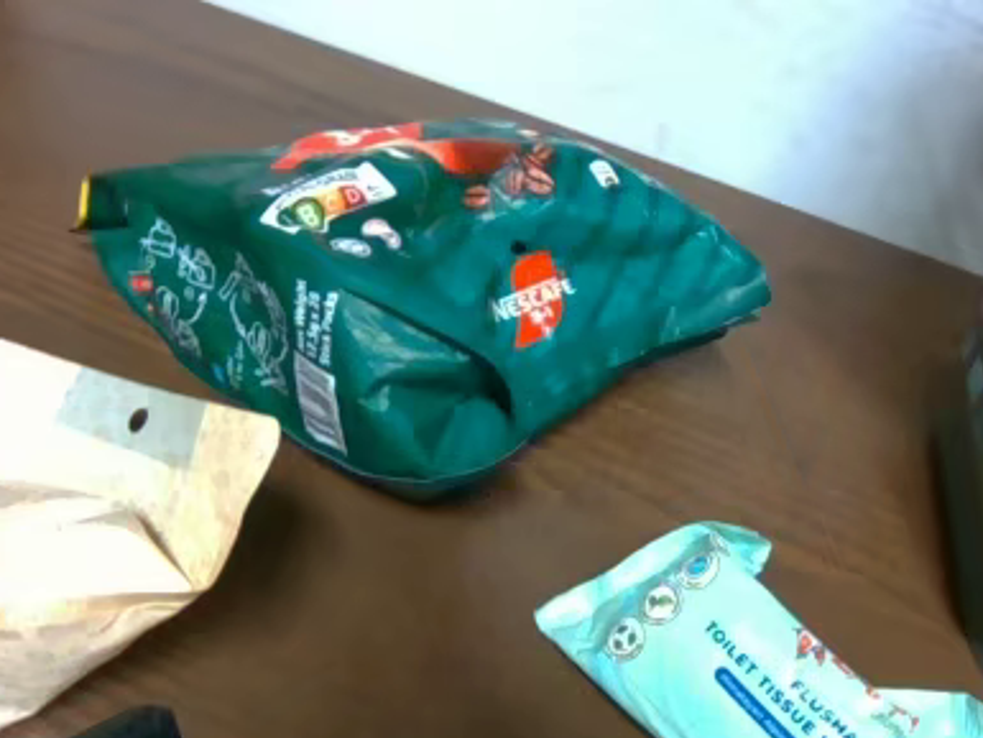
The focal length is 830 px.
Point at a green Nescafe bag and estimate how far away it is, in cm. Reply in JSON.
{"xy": [409, 279], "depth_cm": 27.6}
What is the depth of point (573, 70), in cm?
57.1
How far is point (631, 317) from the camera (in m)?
0.34
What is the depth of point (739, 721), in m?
0.23
